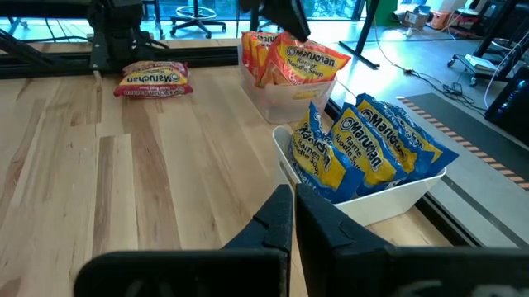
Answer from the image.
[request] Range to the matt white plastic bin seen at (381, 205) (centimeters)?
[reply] 31.5 centimeters
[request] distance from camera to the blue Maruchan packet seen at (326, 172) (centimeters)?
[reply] 28.2 centimeters
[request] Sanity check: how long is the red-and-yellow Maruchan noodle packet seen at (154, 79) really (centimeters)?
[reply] 11.4 centimeters
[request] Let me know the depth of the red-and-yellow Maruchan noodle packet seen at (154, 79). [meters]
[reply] 0.499 meters
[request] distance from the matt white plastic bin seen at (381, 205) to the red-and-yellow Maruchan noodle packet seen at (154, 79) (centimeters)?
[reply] 43.9 centimeters
